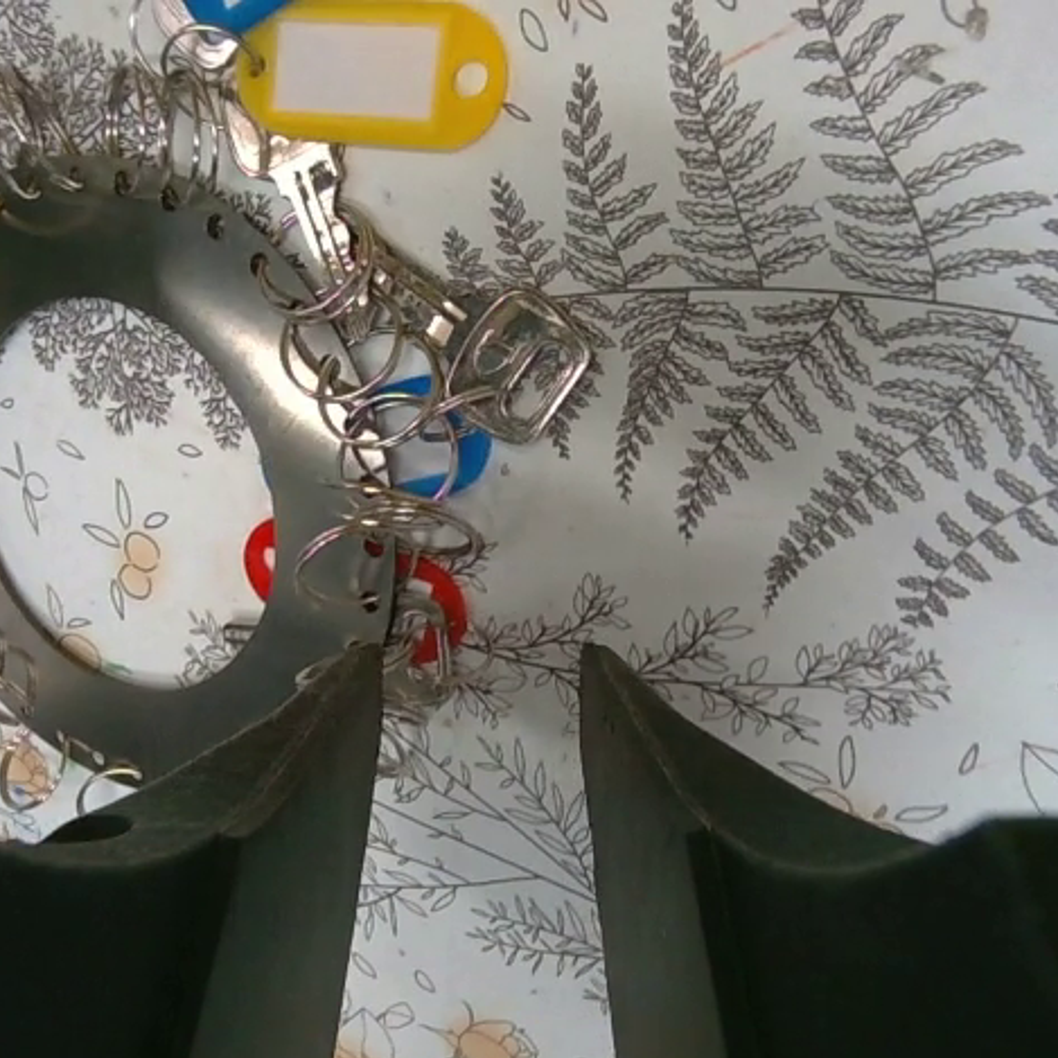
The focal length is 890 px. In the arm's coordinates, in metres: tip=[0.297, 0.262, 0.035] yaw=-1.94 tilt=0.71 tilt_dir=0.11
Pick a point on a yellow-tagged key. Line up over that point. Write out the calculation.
Yellow-tagged key: pixel (411, 77)
Where the gripper would land: (519, 626)
Gap right in the picture: about -0.019 m
Gap up in the picture: about 0.096 m
Picture right, in the arm's axes = (cos(yaw), sin(yaw)) = (cos(-1.94), sin(-1.94)) = (-0.361, -0.933)
Picture up, in the arm's axes = (-sin(yaw), cos(yaw)) = (0.933, -0.361)
Move = gap right * picture right + gap up * picture up = -0.019 * (-0.361, -0.933) + 0.096 * (0.933, -0.361) = (0.096, -0.017) m
New position = tip + move = (0.297, 0.262) + (0.096, -0.017) = (0.393, 0.245) m
Length of the move = sqrt(0.096^2 + (-0.017)^2) = 0.097 m
Lined up already (within 0.02 m)? 0.097 >= 0.02, so no
